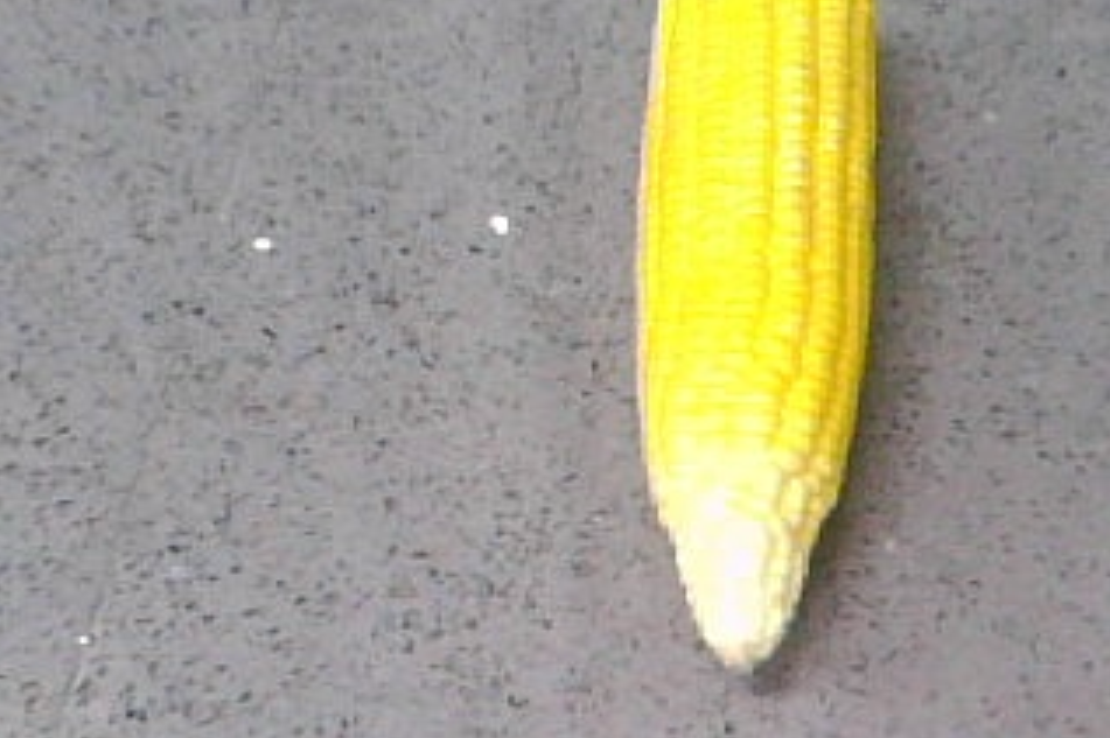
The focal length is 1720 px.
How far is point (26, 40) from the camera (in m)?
0.42
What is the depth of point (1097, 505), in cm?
34.5
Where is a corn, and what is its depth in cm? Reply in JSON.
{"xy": [765, 54], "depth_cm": 35.1}
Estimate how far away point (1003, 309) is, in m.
0.37
